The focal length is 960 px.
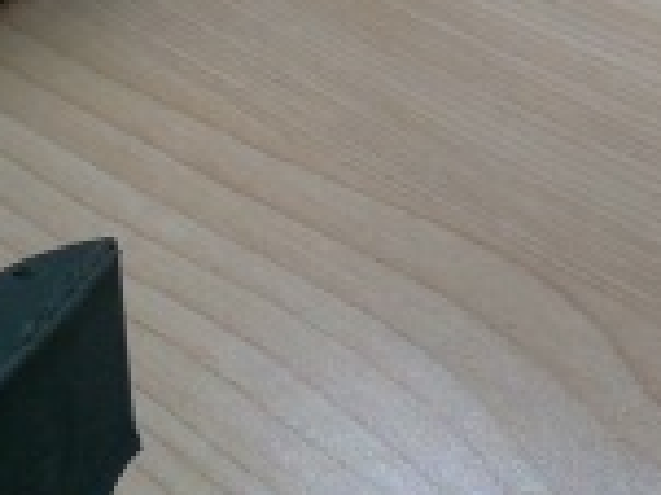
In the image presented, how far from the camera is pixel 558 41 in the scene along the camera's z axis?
213 millimetres

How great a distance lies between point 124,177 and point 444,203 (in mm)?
68

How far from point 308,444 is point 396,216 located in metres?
0.050

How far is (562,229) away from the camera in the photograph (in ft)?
0.601

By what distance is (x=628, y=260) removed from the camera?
0.177 meters

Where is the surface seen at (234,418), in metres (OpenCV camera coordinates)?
(-0.017, 0.030, 0.169)

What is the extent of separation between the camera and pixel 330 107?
0.210 m

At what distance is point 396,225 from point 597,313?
0.141 feet

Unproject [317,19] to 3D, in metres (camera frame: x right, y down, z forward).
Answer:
(-0.003, -0.054, 0.227)

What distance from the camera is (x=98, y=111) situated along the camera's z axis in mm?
218

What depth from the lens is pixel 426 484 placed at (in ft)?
0.516

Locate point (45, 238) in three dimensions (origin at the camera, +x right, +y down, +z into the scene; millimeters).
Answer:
(-58, -2, 199)

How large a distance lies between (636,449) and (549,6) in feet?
0.363

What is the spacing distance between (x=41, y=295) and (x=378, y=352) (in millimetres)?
94

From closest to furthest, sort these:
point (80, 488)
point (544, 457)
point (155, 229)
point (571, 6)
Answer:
point (80, 488)
point (544, 457)
point (155, 229)
point (571, 6)

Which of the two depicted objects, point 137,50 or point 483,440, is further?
point 137,50

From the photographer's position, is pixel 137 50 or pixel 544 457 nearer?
pixel 544 457

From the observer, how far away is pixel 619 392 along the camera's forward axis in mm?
162

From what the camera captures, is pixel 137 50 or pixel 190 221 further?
pixel 137 50

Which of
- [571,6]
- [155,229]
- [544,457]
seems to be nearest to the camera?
[544,457]

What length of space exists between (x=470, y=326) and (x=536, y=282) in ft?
0.051

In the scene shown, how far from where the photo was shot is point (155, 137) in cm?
21.1

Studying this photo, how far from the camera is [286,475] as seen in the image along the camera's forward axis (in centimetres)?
16.2
